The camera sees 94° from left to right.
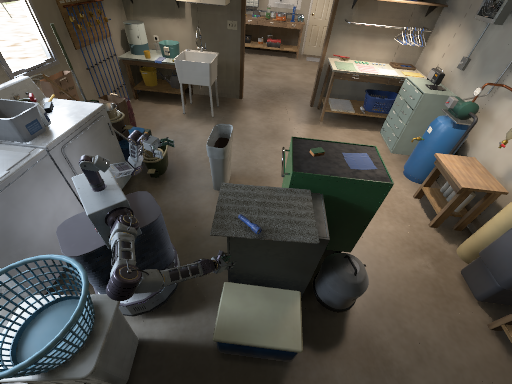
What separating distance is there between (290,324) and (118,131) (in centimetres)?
255.0

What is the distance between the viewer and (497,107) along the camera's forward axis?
8.096 ft

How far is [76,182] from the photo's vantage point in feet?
4.171

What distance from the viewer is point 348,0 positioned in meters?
3.528

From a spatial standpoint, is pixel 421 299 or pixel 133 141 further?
pixel 421 299

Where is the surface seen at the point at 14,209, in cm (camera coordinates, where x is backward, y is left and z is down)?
(-151.2, 153.6, 11.1)

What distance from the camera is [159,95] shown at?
4566mm

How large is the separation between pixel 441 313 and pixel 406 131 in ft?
7.959

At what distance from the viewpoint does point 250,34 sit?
718.3 centimetres

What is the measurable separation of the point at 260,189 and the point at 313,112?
133.57 inches

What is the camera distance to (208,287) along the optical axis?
1.968 m

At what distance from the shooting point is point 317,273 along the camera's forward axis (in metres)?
2.032

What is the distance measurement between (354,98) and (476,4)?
1.867 metres

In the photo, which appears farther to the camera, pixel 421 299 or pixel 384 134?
pixel 384 134

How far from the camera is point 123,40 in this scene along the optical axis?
3.950 m

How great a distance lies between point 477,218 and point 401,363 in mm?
1851

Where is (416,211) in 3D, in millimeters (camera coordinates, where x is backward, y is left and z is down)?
(-2776, -1874, 228)

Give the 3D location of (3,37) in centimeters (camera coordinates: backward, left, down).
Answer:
(-773.3, 821.2, -502.5)

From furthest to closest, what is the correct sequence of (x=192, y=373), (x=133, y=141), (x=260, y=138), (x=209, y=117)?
(x=209, y=117)
(x=260, y=138)
(x=192, y=373)
(x=133, y=141)

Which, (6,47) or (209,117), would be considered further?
(6,47)

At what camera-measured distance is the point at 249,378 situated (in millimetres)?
1556

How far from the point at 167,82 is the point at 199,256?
3.711 m

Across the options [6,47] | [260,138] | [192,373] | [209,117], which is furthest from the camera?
[6,47]
